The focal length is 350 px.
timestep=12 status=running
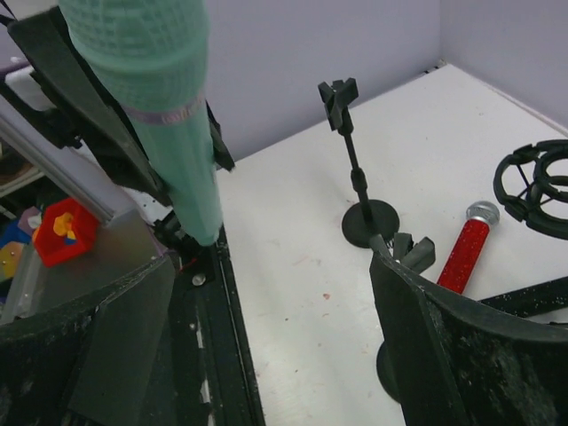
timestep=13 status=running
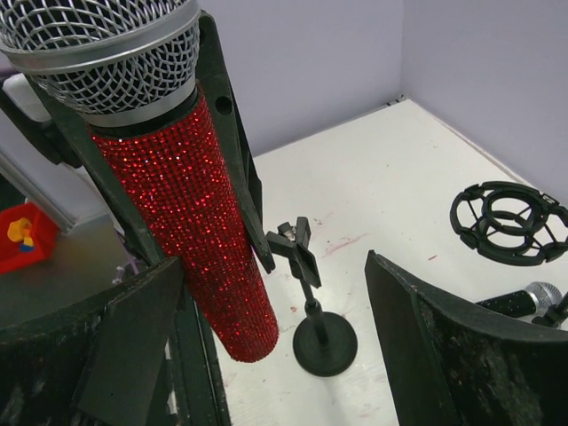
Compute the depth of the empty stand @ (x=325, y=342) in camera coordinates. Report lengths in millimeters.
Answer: 583mm.
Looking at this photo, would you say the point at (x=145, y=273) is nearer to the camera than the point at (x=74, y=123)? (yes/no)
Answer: Yes.
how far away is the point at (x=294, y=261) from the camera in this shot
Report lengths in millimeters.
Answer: 371mm.
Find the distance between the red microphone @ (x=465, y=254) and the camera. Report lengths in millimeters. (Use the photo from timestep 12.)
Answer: 545mm.
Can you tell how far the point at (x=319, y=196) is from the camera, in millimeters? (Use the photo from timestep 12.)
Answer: 773mm.
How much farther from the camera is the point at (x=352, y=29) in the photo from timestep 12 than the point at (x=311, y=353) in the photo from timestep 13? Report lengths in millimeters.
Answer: 273mm.
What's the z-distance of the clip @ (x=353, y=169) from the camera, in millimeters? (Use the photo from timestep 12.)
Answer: 570mm.
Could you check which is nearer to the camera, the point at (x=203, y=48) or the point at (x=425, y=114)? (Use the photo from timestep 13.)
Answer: The point at (x=203, y=48).
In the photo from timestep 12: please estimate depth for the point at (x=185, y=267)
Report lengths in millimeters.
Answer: 764mm.
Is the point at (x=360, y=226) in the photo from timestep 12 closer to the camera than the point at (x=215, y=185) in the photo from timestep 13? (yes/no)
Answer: No.
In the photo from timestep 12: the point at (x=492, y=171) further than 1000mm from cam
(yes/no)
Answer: No.
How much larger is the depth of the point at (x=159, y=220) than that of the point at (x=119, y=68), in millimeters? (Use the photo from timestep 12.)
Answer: 539mm.
